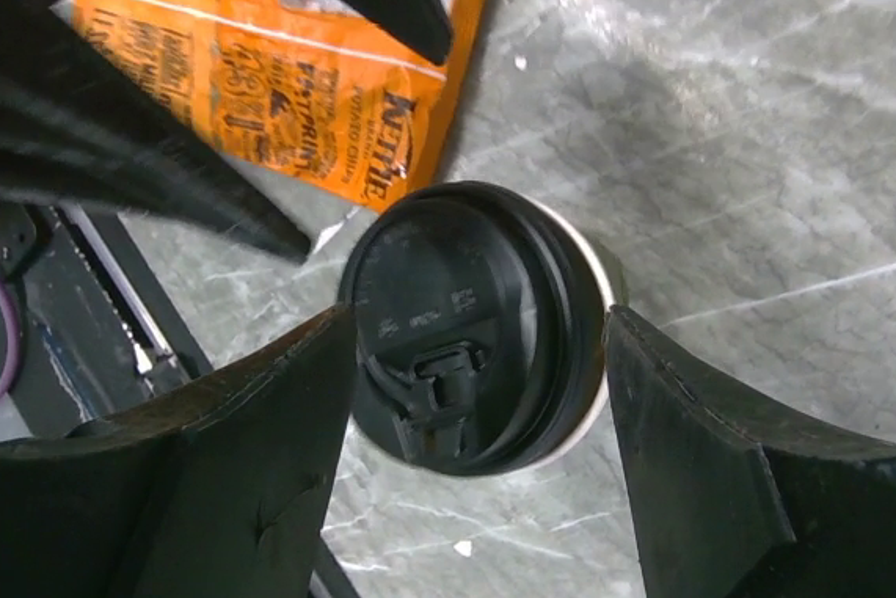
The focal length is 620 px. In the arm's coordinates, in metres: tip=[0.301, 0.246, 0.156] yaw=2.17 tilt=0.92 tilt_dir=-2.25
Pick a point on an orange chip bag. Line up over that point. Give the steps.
Orange chip bag: at (287, 79)
Where the gripper would land: (509, 307)
Gap right in the picture: about -0.155 m
Gap up in the picture: about 0.099 m
Picture right, in the arm's axes = (cos(yaw), sin(yaw)) = (cos(2.17), sin(2.17)) = (-0.564, 0.826)
Picture up, in the arm's axes = (-sin(yaw), cos(yaw)) = (-0.826, -0.564)
Move = gap right * picture right + gap up * picture up = -0.155 * (-0.564, 0.826) + 0.099 * (-0.826, -0.564) = (0.006, -0.184) m
Goal = tip + move = (0.301, 0.246) + (0.006, -0.184) = (0.307, 0.062) m
Length of the move = sqrt(0.006^2 + (-0.184)^2) = 0.184 m
Already lined up (within 0.02 m)? 0.184 >= 0.02, so no
